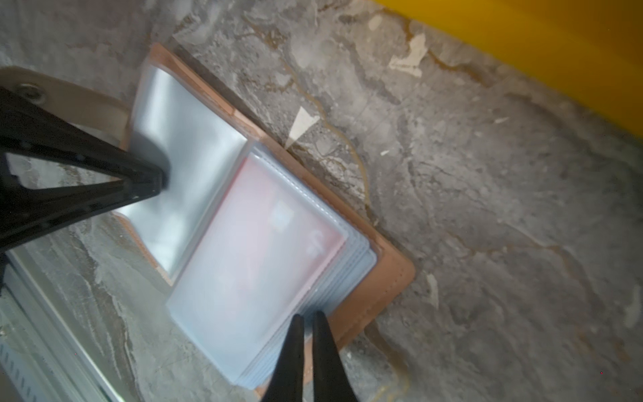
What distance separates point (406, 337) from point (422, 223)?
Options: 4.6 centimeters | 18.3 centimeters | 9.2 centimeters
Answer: 4.6 centimeters
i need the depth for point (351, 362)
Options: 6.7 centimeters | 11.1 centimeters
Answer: 6.7 centimeters
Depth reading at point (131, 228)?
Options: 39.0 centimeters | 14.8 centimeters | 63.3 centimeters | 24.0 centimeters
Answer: 14.8 centimeters
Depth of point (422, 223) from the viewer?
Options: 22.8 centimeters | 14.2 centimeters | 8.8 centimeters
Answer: 8.8 centimeters
